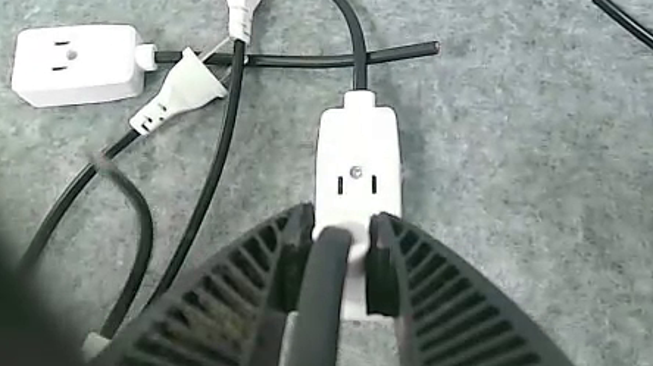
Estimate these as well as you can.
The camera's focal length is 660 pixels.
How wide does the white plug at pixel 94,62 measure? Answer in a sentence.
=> The physical width of the white plug at pixel 94,62 comes out to 33 millimeters.
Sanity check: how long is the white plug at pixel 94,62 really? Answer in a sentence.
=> End to end, the white plug at pixel 94,62 spans about 56 millimeters.
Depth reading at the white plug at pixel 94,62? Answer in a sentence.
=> The z-distance from the camera to the white plug at pixel 94,62 is 274 millimeters.
